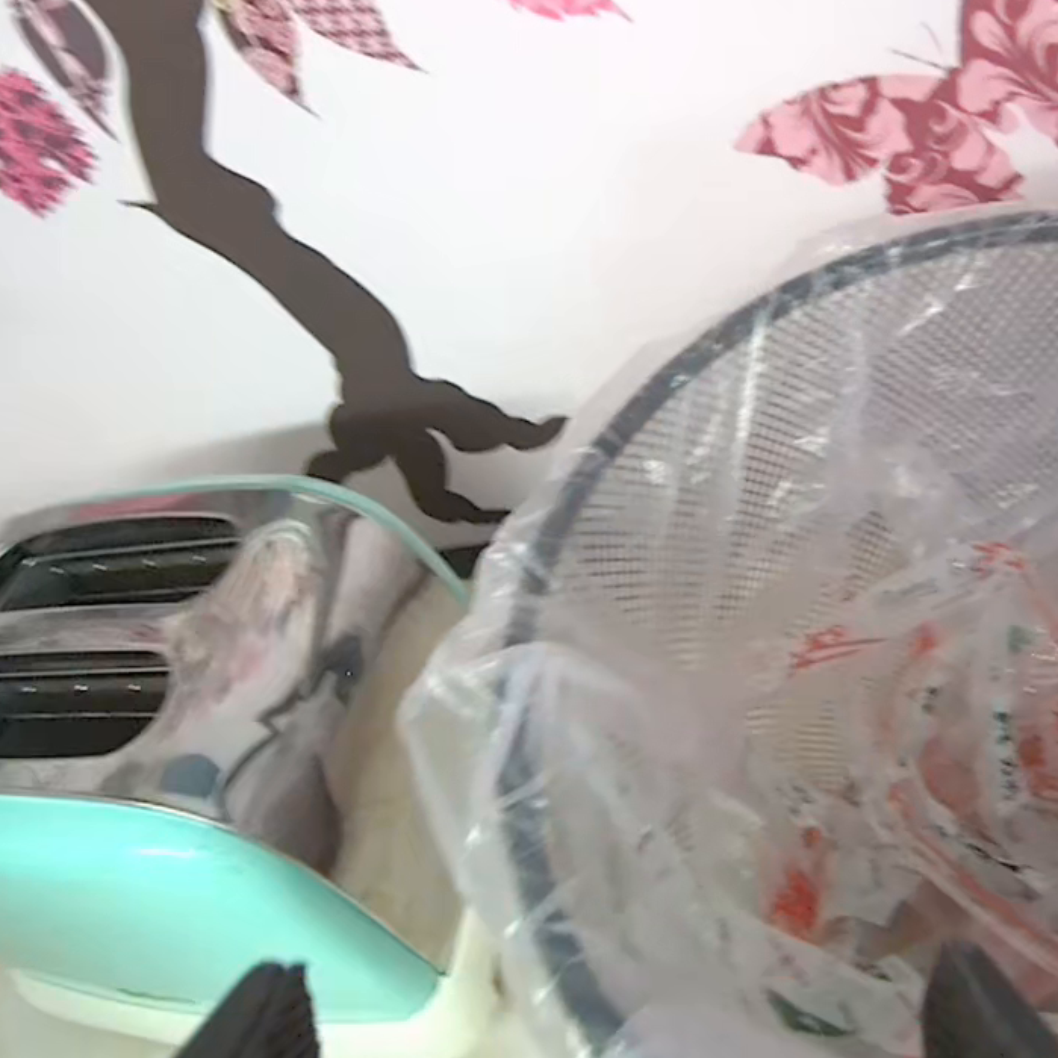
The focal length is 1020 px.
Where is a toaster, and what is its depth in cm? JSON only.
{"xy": [129, 792], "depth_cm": 35.1}
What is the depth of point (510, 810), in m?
0.209
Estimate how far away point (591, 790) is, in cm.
21.4
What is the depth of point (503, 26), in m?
0.451
